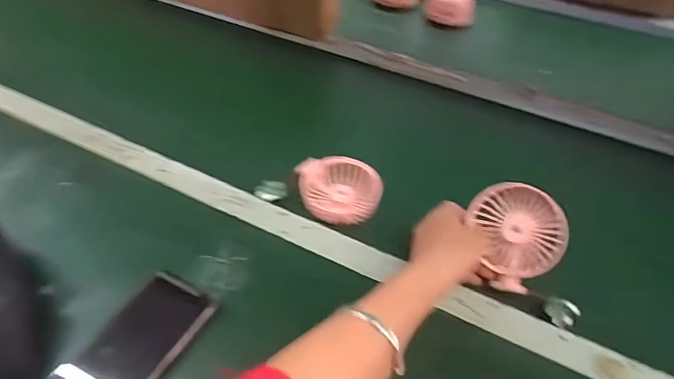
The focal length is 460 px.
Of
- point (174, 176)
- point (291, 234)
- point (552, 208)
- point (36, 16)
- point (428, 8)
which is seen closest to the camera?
point (552, 208)

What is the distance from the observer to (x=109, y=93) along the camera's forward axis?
127.0cm

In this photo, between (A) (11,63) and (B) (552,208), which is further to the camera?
(A) (11,63)

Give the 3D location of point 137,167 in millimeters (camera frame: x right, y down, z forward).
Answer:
(-251, -27, 575)

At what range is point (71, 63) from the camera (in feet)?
3.953

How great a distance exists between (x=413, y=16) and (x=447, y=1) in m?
0.071

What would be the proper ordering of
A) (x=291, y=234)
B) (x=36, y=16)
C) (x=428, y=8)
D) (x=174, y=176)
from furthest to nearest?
(x=36, y=16), (x=428, y=8), (x=174, y=176), (x=291, y=234)

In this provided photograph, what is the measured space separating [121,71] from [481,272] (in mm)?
1152

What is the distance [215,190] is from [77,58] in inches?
35.26

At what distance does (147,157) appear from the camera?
0.594 meters

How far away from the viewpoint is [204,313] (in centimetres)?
43.9

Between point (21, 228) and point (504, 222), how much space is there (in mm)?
497

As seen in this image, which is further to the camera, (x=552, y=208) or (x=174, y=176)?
(x=174, y=176)

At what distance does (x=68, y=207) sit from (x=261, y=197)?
220 millimetres

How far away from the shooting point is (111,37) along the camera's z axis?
116.5cm

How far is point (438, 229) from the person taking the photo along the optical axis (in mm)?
419

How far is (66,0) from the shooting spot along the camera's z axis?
43.08 inches

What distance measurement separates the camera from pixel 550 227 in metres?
0.434

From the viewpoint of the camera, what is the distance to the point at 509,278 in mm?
450

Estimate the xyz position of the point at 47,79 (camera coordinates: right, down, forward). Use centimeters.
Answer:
(-76.9, -29.4, 121.2)

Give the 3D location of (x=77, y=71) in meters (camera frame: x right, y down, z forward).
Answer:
(-0.692, -0.316, 1.218)

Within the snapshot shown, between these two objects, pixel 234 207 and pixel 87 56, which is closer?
pixel 234 207

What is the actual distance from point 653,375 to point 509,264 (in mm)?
148
